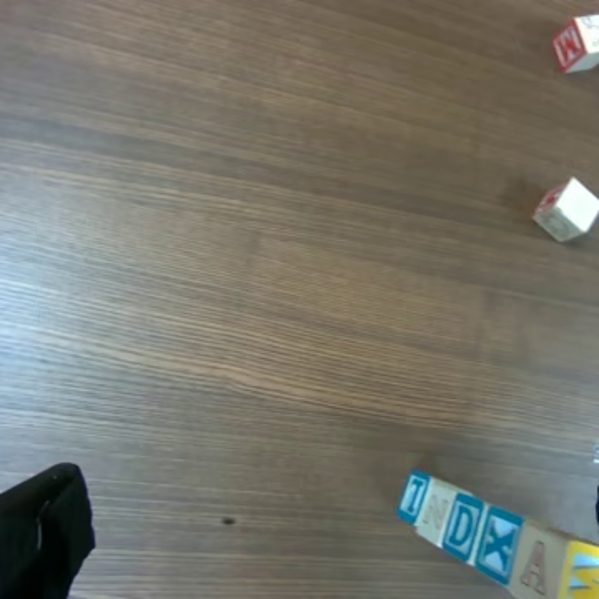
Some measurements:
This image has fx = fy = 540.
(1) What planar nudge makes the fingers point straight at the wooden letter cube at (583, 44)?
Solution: 6.9 in right; 2.7 in up
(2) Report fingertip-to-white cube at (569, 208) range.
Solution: 13.2 in
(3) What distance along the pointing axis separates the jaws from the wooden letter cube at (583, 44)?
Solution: 15.1 in
